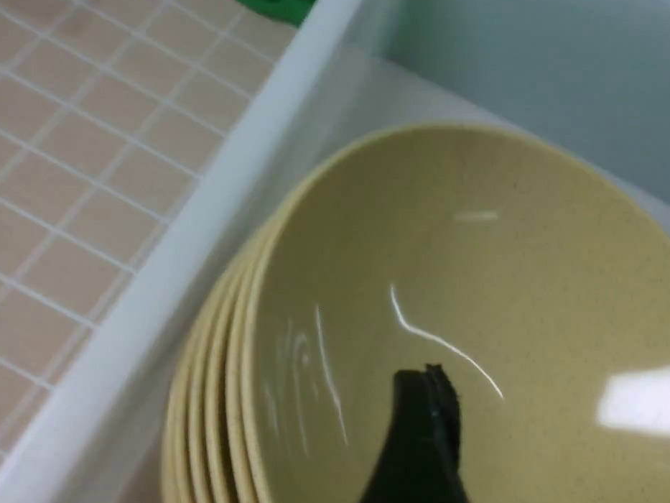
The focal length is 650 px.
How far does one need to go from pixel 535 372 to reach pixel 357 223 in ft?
0.377

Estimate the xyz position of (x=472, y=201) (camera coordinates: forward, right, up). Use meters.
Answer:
(0.270, 0.057, 0.021)

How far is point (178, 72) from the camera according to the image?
449mm

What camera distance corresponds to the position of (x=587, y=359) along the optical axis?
0.286 meters

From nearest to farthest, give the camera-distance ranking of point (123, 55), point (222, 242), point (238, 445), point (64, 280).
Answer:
point (238, 445) < point (222, 242) < point (64, 280) < point (123, 55)

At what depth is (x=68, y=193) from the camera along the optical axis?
0.391 meters

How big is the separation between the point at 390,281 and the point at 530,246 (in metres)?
0.065

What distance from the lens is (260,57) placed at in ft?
1.559

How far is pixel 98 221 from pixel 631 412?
302mm

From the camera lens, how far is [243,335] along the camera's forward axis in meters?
0.172

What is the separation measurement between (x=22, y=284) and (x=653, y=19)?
1.368ft

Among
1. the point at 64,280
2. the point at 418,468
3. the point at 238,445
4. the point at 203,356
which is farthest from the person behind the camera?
the point at 64,280

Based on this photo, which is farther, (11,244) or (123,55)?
(123,55)

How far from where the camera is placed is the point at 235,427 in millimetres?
162

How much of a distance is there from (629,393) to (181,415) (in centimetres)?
18.9

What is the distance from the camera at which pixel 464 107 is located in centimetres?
50.9

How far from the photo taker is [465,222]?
0.277m

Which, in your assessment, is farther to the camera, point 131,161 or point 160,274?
point 131,161

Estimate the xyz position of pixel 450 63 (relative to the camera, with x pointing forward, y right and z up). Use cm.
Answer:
(50.3, 8.9, 14.5)

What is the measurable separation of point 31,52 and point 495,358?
34.9 cm

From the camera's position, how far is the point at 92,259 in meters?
0.378

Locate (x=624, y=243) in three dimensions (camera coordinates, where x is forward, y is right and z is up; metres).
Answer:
(0.278, 0.123, 0.003)
